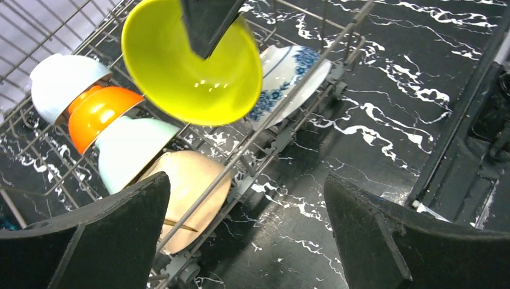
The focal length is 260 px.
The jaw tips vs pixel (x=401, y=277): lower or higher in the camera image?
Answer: higher
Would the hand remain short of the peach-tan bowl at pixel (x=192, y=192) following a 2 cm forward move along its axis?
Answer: yes
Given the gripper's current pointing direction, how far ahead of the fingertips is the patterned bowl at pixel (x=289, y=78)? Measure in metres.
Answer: ~0.13 m
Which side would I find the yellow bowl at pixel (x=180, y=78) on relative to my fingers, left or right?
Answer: left
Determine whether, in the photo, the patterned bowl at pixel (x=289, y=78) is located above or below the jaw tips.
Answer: above
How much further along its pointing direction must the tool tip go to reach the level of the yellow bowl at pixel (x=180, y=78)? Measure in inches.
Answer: ~5 in
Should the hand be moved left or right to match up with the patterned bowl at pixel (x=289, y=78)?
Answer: right
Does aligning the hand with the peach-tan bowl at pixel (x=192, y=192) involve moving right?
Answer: no
